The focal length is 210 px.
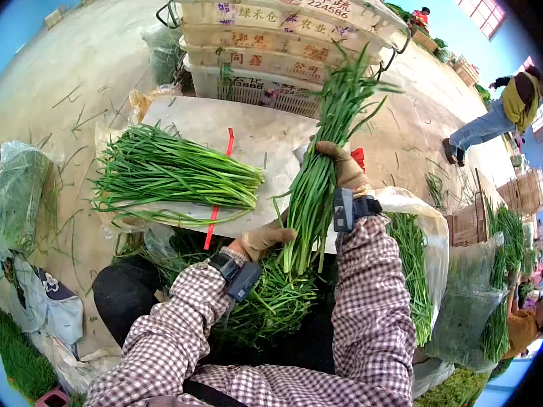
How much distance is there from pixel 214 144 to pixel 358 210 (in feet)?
1.36

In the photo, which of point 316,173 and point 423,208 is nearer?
point 316,173

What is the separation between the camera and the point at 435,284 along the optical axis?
566mm

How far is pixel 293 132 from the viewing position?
24.13 inches

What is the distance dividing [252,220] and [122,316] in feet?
1.22

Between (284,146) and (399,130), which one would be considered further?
(399,130)

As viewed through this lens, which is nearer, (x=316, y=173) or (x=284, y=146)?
(x=316, y=173)

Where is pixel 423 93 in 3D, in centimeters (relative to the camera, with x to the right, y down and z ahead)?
(169.8, -119.7, 158.8)

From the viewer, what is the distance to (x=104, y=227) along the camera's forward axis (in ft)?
2.27

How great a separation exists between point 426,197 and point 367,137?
0.60 meters

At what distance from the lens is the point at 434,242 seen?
1.947 ft

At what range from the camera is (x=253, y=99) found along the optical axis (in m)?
0.77

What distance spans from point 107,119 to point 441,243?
5.404 feet

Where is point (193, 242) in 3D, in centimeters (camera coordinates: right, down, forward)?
(-23.3, 11.9, 58.9)

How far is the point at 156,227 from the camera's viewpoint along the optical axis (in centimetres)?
52.1

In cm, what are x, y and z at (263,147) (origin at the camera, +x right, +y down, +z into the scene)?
(-2.1, -15.8, 57.4)

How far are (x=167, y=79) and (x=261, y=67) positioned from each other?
0.58 m

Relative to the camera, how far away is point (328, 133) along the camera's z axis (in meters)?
0.38

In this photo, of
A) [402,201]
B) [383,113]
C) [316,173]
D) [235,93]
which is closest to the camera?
[316,173]

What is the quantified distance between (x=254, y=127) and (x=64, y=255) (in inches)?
41.89

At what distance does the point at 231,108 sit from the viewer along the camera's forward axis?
603 mm

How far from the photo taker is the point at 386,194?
549mm

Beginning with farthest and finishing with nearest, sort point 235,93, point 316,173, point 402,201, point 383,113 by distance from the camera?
1. point 383,113
2. point 235,93
3. point 402,201
4. point 316,173
